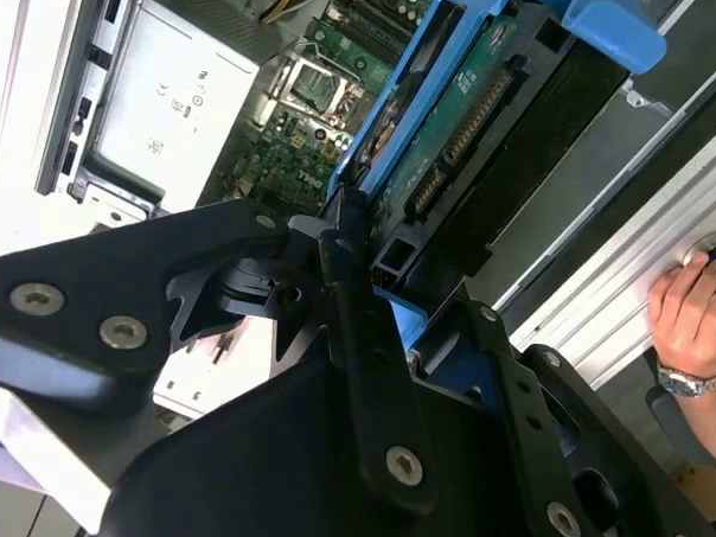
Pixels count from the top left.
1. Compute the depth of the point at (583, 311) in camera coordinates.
It's about 22.4in away.
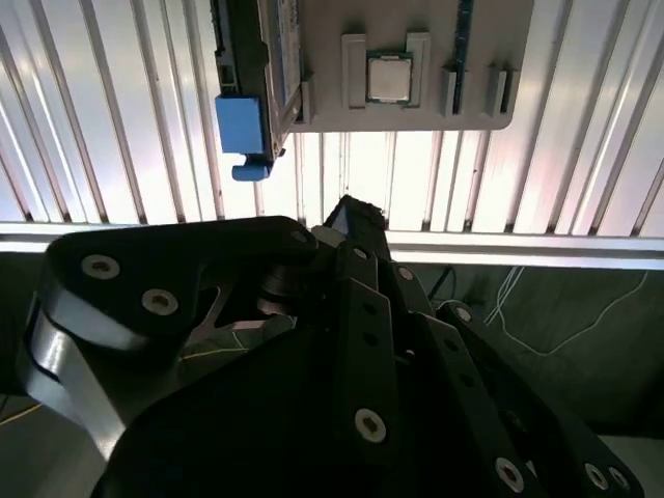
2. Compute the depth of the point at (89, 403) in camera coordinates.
It's about 2.8in away.
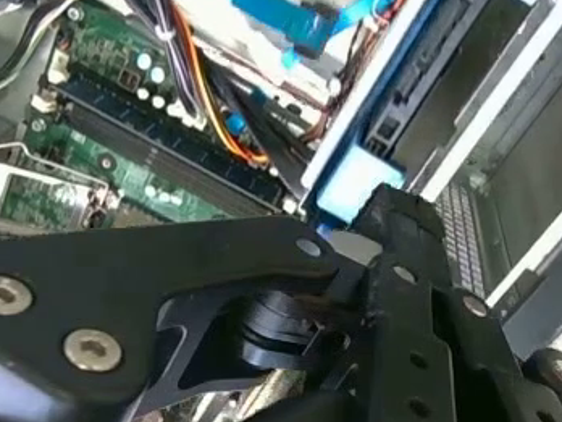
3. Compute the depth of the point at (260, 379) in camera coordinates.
It's about 4.4in away.
